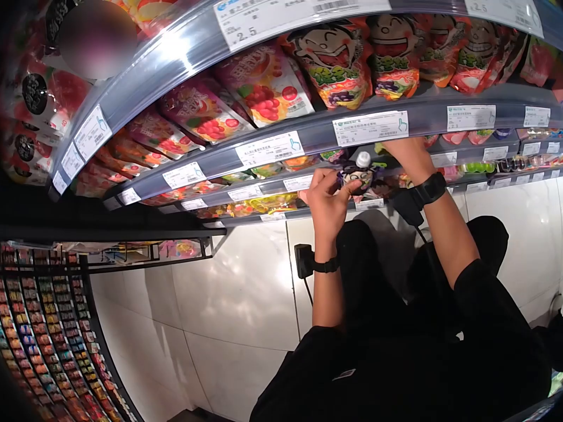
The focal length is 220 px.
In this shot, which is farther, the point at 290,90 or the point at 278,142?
the point at 278,142

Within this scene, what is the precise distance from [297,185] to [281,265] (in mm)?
537

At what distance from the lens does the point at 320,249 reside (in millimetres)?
394

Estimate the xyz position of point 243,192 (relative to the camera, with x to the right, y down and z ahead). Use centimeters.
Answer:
(-10.2, -4.8, 58.0)

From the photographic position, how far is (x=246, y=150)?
310 millimetres

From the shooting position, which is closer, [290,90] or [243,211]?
[290,90]

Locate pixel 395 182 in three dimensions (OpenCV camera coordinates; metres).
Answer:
(0.335, -0.082, 0.573)

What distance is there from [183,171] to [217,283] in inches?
35.40

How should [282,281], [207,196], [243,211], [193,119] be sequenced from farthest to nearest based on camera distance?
[282,281] → [243,211] → [207,196] → [193,119]

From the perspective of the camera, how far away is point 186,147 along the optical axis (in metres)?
0.297

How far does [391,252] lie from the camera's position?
75.5 cm

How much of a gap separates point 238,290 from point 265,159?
35.48 inches

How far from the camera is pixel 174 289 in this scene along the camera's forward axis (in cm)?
120.3

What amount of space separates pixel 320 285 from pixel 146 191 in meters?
0.428

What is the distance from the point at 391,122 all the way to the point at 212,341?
4.491 ft

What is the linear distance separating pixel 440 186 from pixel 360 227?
42.0cm

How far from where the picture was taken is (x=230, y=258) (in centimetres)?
107.7

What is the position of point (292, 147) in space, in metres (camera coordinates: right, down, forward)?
(0.015, -0.088, 0.293)

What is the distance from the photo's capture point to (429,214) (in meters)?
0.305

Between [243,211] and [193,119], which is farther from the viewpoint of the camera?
[243,211]

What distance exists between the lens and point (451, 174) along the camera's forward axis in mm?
475

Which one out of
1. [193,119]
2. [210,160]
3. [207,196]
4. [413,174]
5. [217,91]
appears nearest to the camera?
[217,91]

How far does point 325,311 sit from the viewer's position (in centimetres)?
39.6
